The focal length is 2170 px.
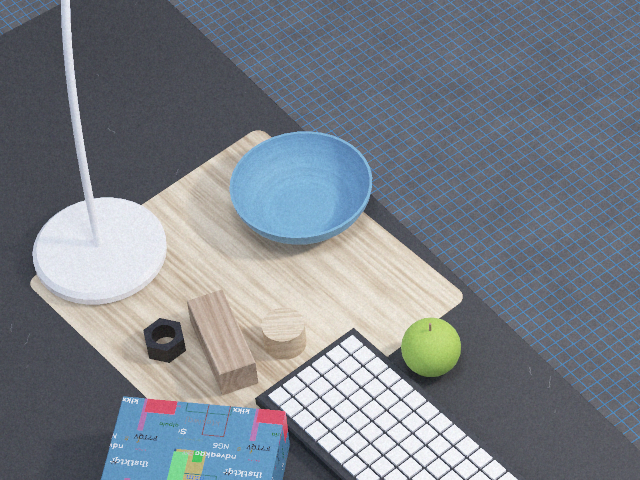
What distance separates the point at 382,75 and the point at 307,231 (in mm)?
1115

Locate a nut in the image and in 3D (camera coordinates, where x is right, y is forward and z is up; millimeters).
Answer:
(160, 332), at (-163, 2229, -95)

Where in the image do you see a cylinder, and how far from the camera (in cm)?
(284, 333), 219.1 cm

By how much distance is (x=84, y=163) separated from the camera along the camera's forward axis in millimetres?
2203

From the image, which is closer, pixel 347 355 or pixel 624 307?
pixel 347 355

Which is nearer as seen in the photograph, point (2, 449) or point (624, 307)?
point (2, 449)

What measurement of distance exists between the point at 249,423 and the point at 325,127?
50.79 inches

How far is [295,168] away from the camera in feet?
7.755

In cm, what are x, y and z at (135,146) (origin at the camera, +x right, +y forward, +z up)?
(-20.5, 241.6, 10.4)

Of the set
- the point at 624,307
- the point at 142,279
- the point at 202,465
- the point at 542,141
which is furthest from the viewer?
the point at 542,141

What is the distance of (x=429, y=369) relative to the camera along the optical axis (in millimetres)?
2151

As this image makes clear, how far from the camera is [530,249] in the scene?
314.4 cm

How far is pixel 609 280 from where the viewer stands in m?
3.097

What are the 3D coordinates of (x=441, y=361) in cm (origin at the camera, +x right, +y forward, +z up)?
(12.0, 214.7, -12.0)

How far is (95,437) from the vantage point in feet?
7.088

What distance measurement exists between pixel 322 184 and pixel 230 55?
112.4 cm

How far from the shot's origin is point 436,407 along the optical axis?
2.140m

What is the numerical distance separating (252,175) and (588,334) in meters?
0.847

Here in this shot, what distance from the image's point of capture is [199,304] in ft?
7.269
